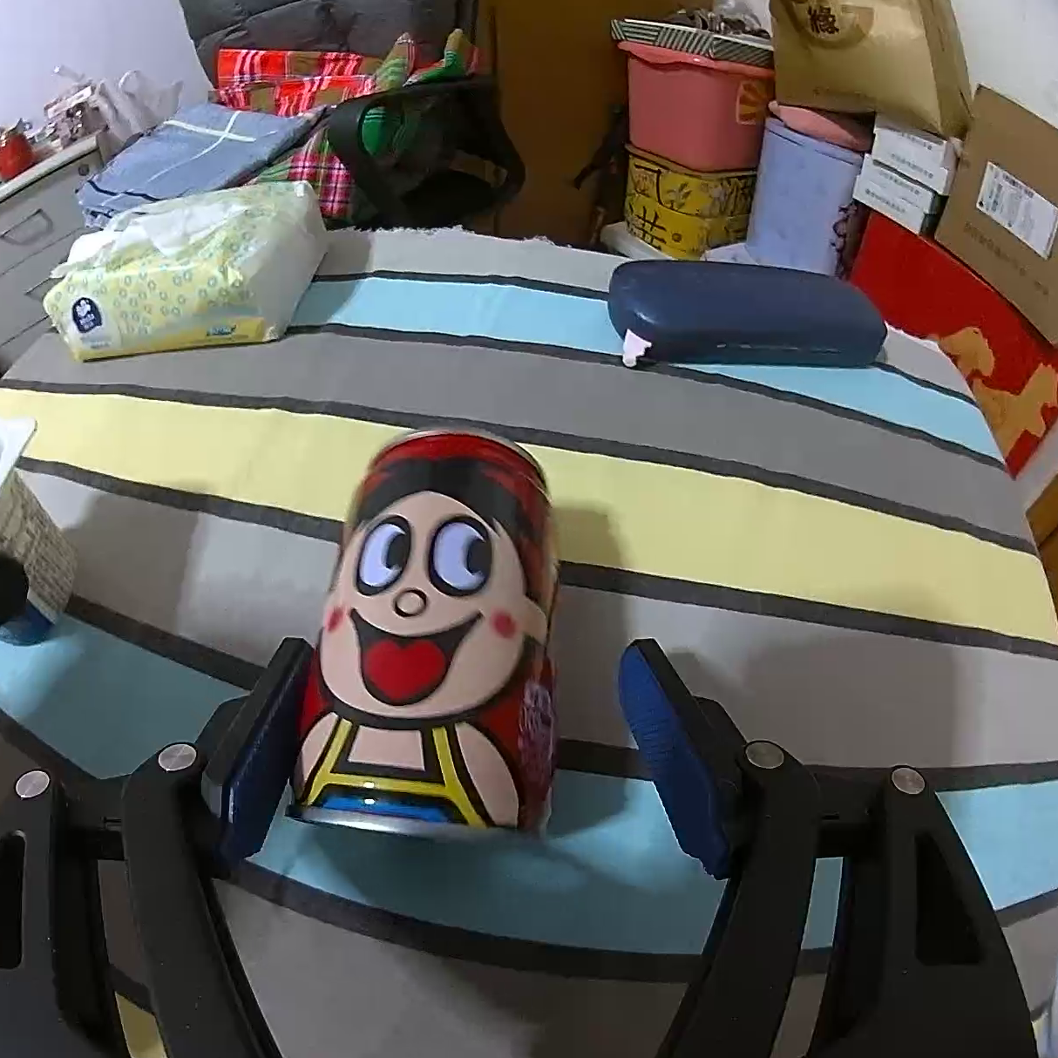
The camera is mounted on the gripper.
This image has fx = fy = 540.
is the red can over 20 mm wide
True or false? true
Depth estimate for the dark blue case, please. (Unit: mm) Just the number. 193
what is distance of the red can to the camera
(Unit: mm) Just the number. 90
